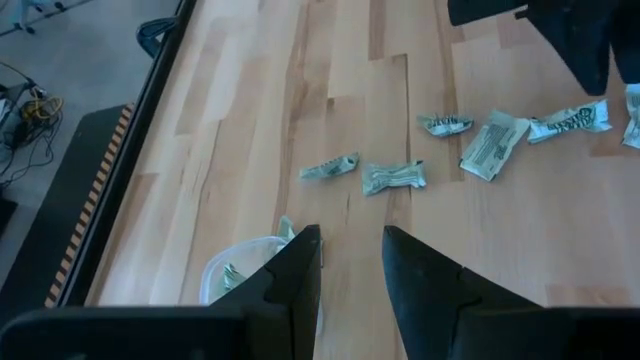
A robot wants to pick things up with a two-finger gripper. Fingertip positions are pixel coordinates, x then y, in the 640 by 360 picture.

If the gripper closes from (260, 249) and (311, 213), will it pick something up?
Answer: No

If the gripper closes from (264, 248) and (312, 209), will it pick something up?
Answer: No

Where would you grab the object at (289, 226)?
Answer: [[267, 213], [306, 251]]

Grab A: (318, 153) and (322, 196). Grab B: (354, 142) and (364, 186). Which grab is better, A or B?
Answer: A

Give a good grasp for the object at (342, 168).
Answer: [[328, 157], [331, 188]]

